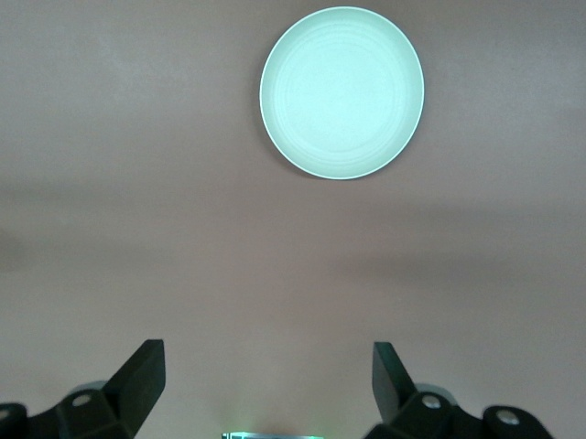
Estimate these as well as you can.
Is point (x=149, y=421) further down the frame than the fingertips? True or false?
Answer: True.
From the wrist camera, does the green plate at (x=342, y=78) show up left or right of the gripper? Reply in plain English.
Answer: Looks like right.
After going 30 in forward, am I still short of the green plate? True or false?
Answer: false
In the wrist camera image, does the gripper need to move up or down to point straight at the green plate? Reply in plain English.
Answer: Up, in the image.
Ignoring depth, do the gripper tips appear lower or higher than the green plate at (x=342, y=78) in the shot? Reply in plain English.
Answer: In the shot, the gripper tips appear lower than the green plate at (x=342, y=78).
